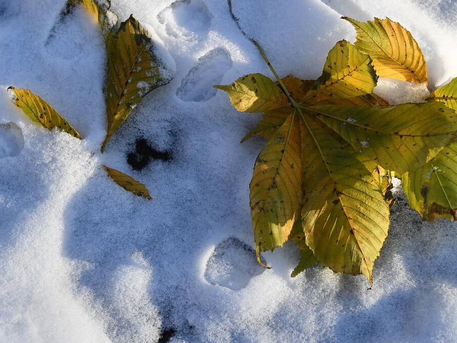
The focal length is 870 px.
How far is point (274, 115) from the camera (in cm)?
66.2
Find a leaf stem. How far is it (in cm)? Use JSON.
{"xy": [275, 74], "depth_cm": 65.9}
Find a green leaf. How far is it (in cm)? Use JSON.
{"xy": [341, 205], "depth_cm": 62.0}
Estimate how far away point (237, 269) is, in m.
0.655
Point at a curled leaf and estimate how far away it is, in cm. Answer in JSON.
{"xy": [130, 72], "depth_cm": 68.3}
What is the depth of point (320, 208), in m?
0.624
